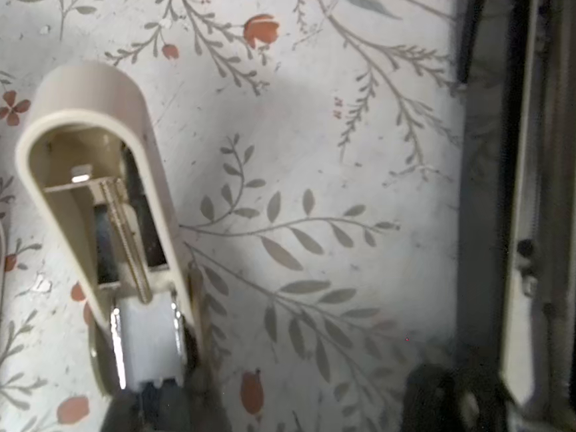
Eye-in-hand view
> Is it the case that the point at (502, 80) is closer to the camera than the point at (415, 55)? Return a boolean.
True
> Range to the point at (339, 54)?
0.146 m.
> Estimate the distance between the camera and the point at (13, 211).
0.127 m.
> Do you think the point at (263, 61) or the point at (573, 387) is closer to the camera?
The point at (573, 387).
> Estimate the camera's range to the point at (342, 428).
0.127 m.
